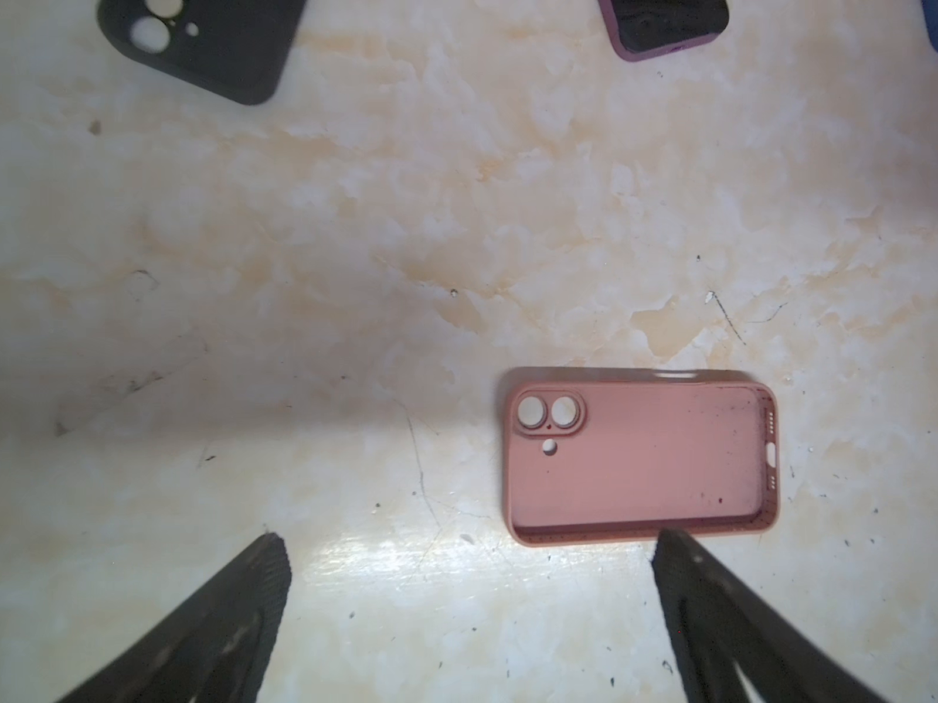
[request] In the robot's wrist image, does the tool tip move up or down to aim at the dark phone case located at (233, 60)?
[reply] up
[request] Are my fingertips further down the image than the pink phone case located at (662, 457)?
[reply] Yes.
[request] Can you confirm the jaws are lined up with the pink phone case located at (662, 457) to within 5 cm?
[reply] No.
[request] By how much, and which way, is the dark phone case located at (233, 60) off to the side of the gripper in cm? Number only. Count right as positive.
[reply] -10.8
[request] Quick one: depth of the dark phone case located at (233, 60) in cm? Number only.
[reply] 18.4
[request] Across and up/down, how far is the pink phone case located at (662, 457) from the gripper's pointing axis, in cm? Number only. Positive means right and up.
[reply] (10.6, -6.1)
